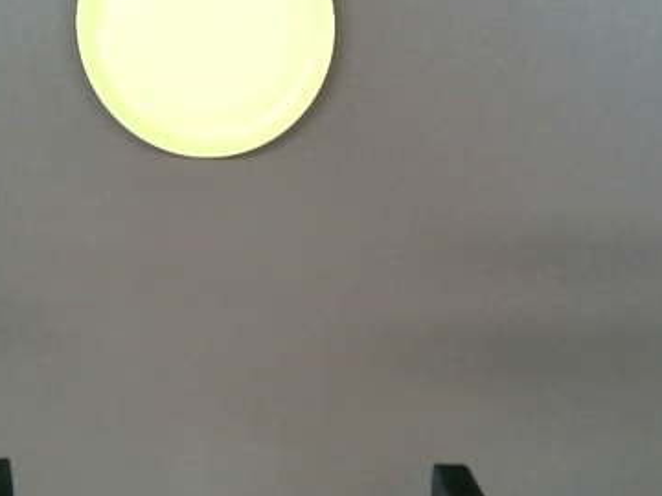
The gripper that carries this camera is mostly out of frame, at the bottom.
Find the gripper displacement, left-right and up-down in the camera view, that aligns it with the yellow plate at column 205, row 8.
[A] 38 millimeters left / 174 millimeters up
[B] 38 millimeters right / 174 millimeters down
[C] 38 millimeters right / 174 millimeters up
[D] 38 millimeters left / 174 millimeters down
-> A
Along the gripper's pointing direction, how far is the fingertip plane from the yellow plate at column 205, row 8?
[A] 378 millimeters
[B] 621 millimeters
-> A
